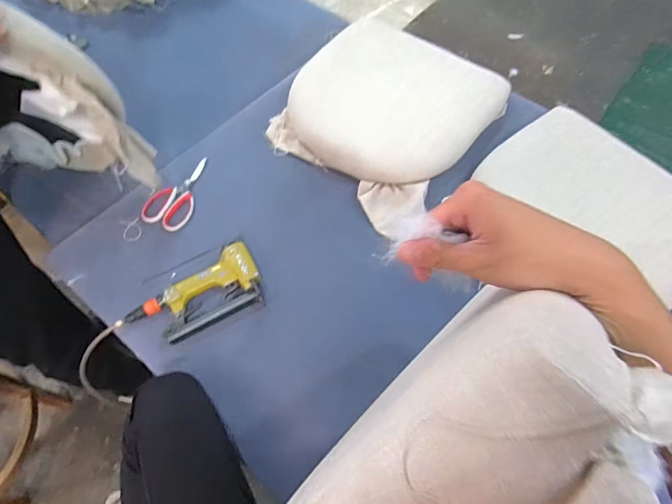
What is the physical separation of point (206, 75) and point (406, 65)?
51.2 centimetres

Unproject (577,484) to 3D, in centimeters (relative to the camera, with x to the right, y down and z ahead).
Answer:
(10.4, 10.1, 17.7)

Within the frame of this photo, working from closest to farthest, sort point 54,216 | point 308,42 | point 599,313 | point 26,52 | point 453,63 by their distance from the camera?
1. point 599,313
2. point 26,52
3. point 54,216
4. point 453,63
5. point 308,42

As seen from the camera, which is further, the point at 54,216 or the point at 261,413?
the point at 54,216

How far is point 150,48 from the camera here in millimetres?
1119

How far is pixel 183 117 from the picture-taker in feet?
3.169

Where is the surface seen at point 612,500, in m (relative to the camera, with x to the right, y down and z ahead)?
(0.113, 0.101, 0.166)

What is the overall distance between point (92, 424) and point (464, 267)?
1480 millimetres

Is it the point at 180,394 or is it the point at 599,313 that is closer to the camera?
the point at 599,313

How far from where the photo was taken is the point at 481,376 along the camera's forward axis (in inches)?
7.97

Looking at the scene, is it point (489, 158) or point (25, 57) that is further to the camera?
point (489, 158)

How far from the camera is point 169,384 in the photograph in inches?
24.42

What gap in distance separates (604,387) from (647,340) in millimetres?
103

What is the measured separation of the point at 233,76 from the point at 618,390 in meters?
1.099

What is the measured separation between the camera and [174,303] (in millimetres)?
738

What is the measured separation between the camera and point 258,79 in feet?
3.453

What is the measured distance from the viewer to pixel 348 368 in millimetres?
747

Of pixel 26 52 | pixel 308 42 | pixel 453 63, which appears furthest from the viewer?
pixel 308 42

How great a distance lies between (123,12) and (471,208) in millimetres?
1361

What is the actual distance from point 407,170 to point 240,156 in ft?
1.251

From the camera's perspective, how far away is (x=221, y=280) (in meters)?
0.762

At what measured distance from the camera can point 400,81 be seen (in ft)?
3.085

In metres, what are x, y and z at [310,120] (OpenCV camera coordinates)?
(-0.057, -0.291, 0.903)
